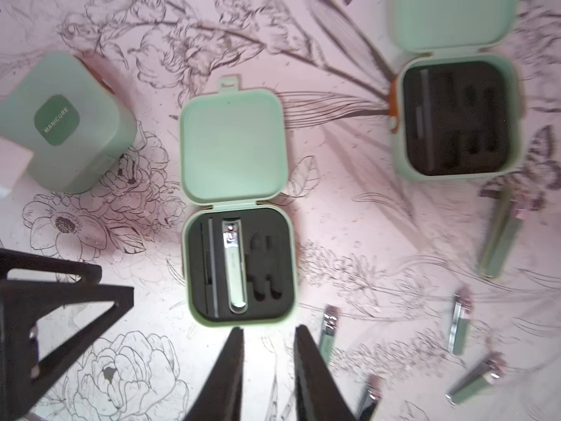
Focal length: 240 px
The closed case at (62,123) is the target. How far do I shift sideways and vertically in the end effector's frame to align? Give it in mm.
Left 205 mm, then up 52 mm.
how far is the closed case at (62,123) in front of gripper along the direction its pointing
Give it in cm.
17.6 cm.
